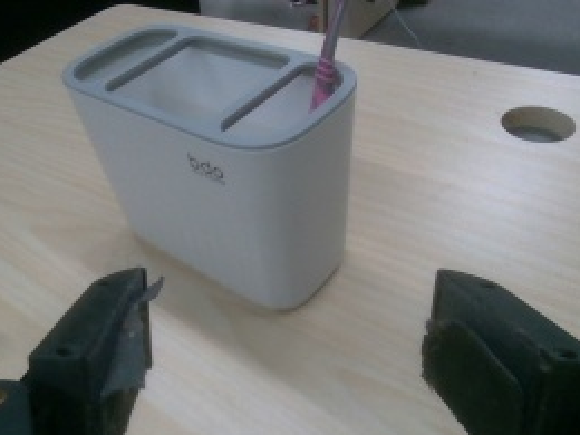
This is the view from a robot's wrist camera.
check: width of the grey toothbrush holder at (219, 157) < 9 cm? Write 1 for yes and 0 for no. 0
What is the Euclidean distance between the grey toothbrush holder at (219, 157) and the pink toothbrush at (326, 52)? 7.4 cm
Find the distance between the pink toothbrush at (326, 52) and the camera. 21.9 cm
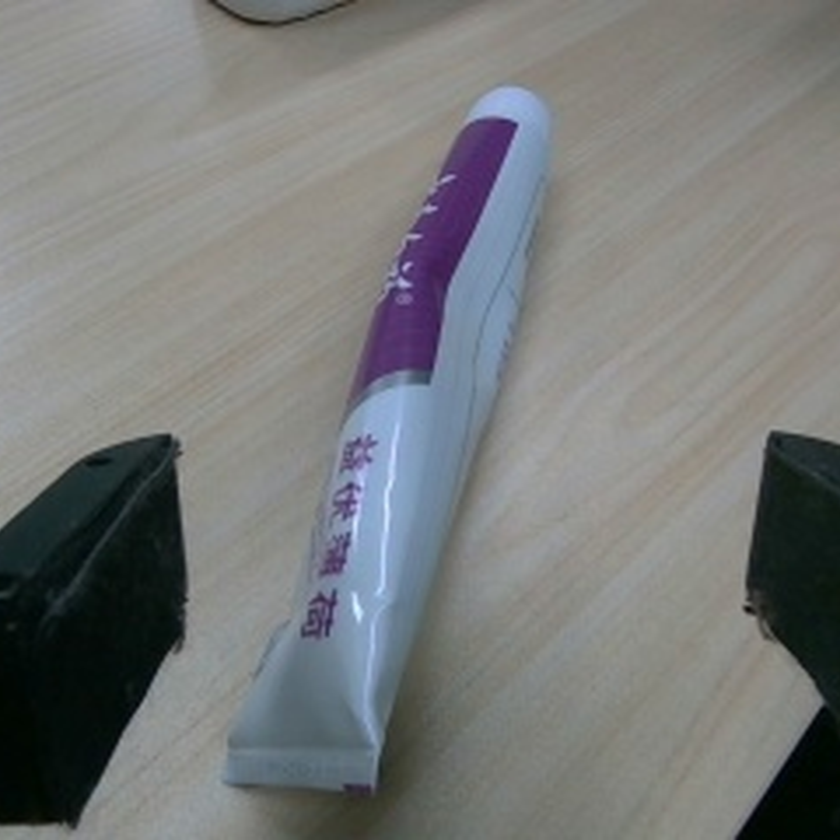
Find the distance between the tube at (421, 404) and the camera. 14.5 cm
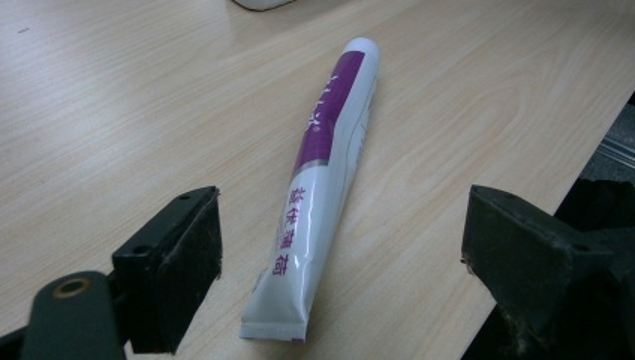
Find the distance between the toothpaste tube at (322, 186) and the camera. 14.1 cm
